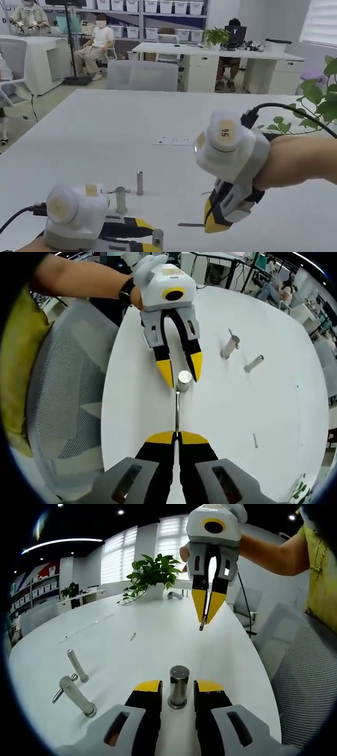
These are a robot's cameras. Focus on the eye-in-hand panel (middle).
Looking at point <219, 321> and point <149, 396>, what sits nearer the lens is point <149, 396>.
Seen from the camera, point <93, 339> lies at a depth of 236mm.
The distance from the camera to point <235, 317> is 300mm.
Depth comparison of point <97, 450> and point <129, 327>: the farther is point <129, 327>.
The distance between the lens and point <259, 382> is 221mm.
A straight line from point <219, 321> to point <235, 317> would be 80mm long.
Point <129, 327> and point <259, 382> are 374mm apart.
